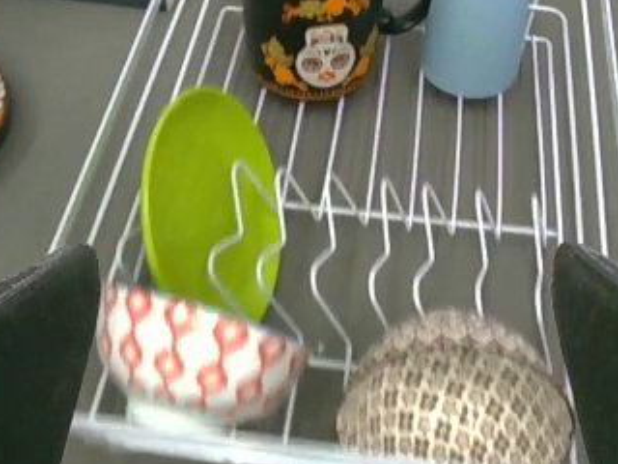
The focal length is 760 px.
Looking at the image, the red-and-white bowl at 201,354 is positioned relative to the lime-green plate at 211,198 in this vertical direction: down.
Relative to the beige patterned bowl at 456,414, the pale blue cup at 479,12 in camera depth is farther.
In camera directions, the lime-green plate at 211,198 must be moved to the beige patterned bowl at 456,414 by 5.1 inches to the right, 3.7 inches down and 3.7 inches back.
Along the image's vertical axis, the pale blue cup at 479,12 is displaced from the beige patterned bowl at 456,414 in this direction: up.
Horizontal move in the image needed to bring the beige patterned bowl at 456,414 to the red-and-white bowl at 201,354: left.
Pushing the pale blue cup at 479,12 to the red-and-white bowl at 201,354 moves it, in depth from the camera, closer
